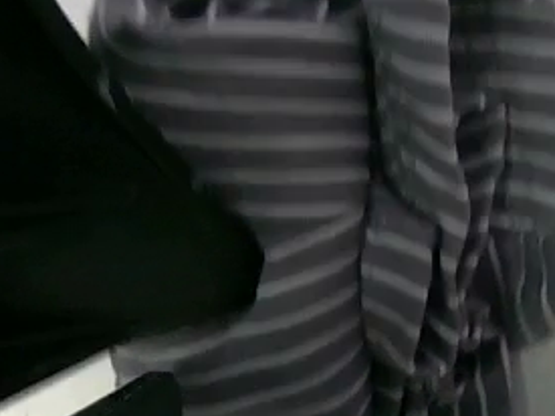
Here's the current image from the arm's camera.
Distance from camera to the spot at pixel (307, 122): does it exceed 0.2 meters?
Answer:
no
How far is the spot at pixel (315, 124) from me, looking through this camera (meters)?
Answer:
Its depth is about 0.142 meters.
The spot at pixel (348, 110): more than 0.3 meters from the lens or not?
Answer:
no
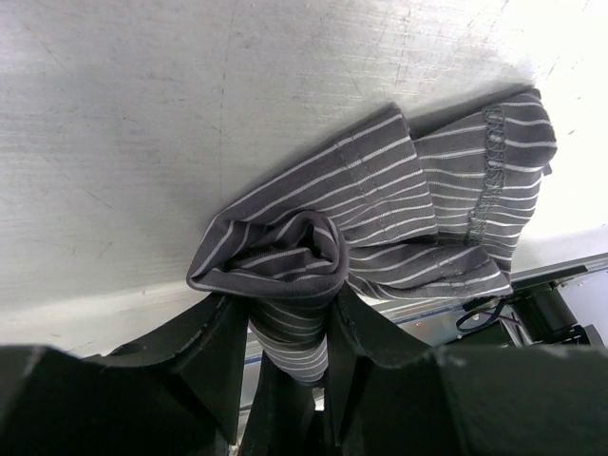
Distance from camera to the spot at pixel (44, 278): does it exceed 0.2 meters?
Answer:
no
How far is the spot at pixel (22, 287) from me, looking through this camera (meters)?
Answer:
Its depth is about 0.118 meters.
The spot at pixel (365, 275): more than 0.06 meters from the lens or not?
Answer:
yes
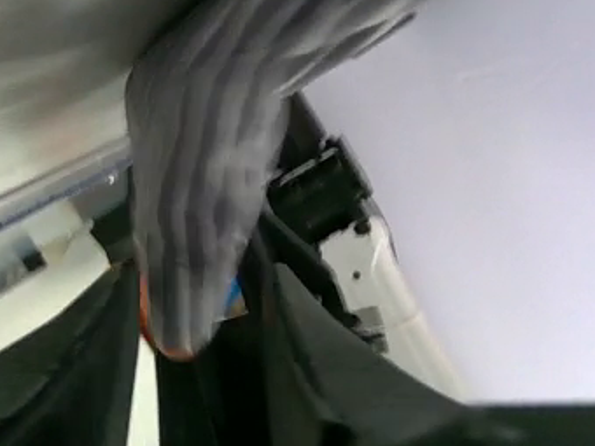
Distance from camera to the spot at pixel (560, 392): does it exceed 1.9 meters?
Answer:
no
How far is the spot at pixel (452, 161) from me, looking through this camera (meters)?
Answer:
Its depth is about 0.879 meters.
The spot at pixel (221, 39): more than 0.2 meters from the lens or not?
Answer:
no
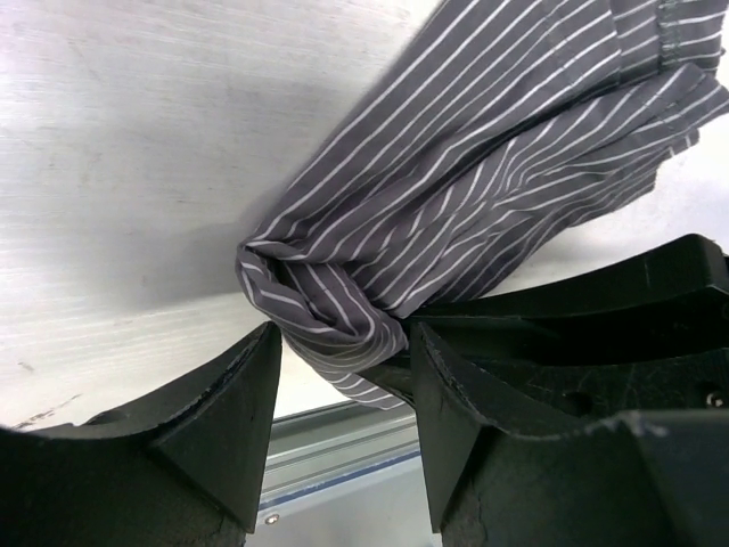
Distance from camera to the spot at pixel (639, 429): does it exceed 0.07 meters?
Answer:
no
How far is the spot at pixel (437, 170) from me, looking through this camera (meters)?
Answer:
Its depth is about 0.149 meters.
The spot at pixel (598, 218): more than 0.1 meters from the lens or not?
Answer:
yes
